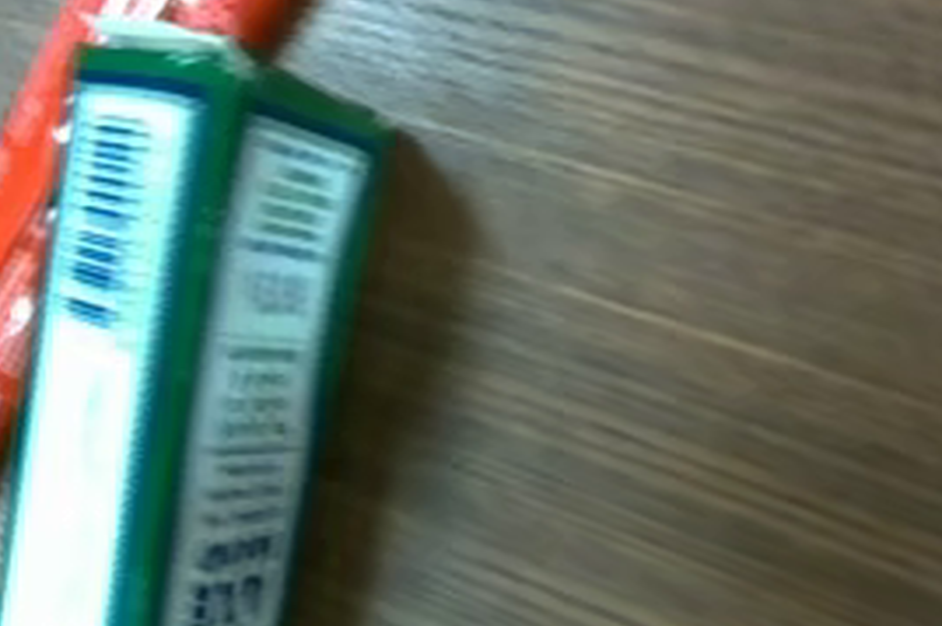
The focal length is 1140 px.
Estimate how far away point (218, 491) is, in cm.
13.4
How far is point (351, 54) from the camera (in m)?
0.152
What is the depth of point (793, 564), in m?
0.131
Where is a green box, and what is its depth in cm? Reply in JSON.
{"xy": [218, 180], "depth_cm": 12.2}
